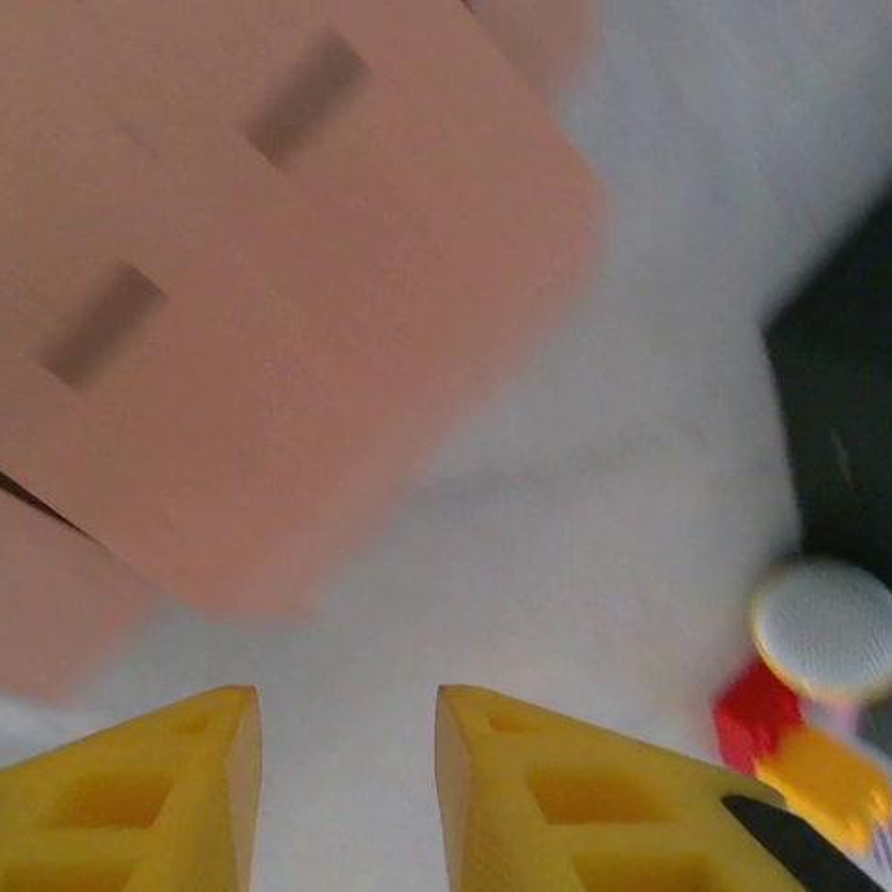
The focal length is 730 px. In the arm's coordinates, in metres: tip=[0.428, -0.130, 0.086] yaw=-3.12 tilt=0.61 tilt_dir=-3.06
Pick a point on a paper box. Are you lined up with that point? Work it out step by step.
Paper box: pixel (132, 279)
Going straight down, the gripper lands at: (164, 529)
Gap right in the image ≈ -0.002 m
Gap up in the image ≈ 0.048 m
Image right, in the arm's axes = (cos(yaw), sin(yaw)) = (cos(-3.12), sin(-3.12)) = (-1.000, -0.022)
Image up, in the arm's axes = (-sin(yaw), cos(yaw)) = (0.022, -1.000)
Move = gap right × image right + gap up × image up = -0.002 × (-1.000, -0.022) + 0.048 × (0.022, -1.000) = (0.003, -0.048) m
Target = tip + move = (0.428, -0.130) + (0.003, -0.048) = (0.431, -0.178) m
Distance to move = √(0.003² + (-0.048)²) = 0.048 m
Lined up (within 0.02 m)? 0.048 ≥ 0.02, so no
